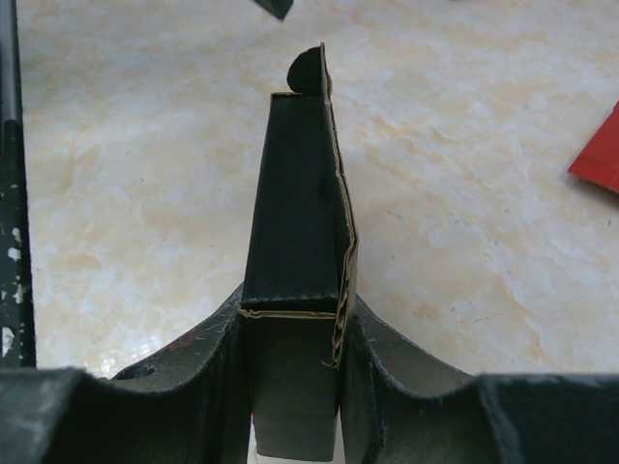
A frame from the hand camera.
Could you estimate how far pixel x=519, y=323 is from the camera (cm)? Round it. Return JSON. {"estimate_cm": 24}
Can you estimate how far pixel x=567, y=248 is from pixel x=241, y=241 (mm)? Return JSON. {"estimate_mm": 211}
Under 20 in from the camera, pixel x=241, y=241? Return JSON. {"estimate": true}
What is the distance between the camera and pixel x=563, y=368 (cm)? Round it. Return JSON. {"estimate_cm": 22}
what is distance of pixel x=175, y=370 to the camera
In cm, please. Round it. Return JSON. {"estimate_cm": 7}
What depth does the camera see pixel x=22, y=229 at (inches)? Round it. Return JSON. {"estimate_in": 11}
